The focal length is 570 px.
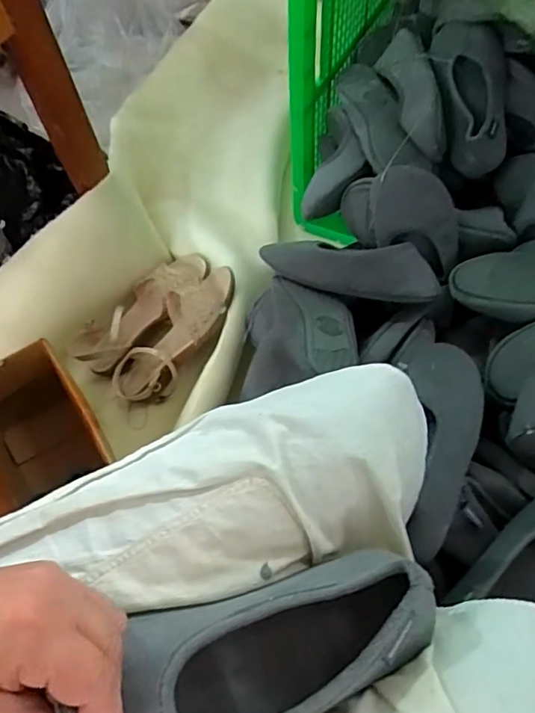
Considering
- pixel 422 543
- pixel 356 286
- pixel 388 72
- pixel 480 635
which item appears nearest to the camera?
pixel 480 635

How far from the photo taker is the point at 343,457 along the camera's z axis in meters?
0.36

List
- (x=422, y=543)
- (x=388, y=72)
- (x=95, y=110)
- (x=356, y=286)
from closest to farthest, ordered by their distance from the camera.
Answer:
(x=422, y=543) < (x=356, y=286) < (x=388, y=72) < (x=95, y=110)

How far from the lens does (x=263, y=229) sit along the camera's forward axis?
3.528 ft

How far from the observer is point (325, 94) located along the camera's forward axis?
83.9 centimetres

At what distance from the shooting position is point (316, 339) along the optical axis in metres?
0.65

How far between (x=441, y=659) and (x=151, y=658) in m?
0.16

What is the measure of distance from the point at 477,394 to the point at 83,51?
101.6 cm

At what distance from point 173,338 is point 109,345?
0.308 feet

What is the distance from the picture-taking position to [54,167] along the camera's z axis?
94.7 cm

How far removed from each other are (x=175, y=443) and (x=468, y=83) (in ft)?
2.16

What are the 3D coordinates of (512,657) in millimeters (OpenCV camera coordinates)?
(137, 168, 317)

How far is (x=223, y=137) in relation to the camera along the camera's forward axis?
3.777 feet

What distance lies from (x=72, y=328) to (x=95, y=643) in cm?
66.2

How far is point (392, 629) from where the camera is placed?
0.31 metres

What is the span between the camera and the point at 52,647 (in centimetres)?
24.3

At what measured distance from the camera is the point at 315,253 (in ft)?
2.40

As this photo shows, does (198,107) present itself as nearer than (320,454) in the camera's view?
No

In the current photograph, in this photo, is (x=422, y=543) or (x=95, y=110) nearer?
(x=422, y=543)

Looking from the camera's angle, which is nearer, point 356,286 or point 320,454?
point 320,454

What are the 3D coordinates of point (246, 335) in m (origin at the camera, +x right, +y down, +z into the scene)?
(-0.030, -0.030, 0.831)

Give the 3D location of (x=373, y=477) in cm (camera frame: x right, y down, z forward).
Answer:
(6.8, 7.8, 36.6)

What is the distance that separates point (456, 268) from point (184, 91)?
0.73m
